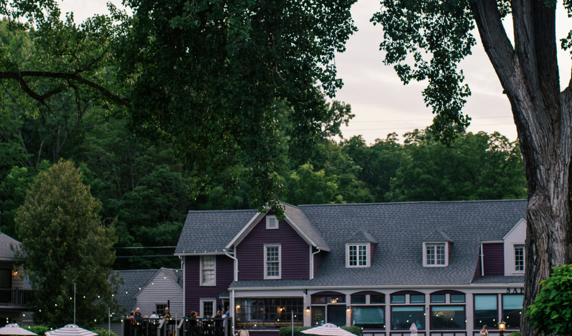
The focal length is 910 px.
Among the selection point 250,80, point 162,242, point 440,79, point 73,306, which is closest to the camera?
point 250,80

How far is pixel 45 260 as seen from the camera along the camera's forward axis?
147 feet

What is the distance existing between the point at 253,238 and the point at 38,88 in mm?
18094

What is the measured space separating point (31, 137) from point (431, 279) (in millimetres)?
40707

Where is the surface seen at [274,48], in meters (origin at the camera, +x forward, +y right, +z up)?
(21.32, -0.27, 2.79)

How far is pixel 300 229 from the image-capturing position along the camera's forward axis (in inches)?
1816

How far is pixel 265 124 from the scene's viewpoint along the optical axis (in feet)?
77.9

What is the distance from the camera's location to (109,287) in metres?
45.6

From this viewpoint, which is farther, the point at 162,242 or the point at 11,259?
the point at 162,242

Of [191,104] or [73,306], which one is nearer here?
[191,104]

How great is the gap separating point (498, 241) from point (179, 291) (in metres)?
17.8

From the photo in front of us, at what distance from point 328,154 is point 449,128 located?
49527 mm

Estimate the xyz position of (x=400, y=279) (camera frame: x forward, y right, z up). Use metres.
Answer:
(44.31, 5.46, -5.34)

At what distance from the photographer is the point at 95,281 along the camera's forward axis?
44.9m

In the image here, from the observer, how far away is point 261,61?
20668 millimetres

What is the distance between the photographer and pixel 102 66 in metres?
24.8

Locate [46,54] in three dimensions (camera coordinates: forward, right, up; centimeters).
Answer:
(2542, -677, 320)

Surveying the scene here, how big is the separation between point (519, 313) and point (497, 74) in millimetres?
23259

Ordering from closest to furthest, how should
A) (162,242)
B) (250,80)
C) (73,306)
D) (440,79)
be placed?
(250,80), (440,79), (73,306), (162,242)

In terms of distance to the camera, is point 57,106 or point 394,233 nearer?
point 394,233

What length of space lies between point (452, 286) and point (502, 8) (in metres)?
20.4

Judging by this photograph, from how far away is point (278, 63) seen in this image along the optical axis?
21561 mm

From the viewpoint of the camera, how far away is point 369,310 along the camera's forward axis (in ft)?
146
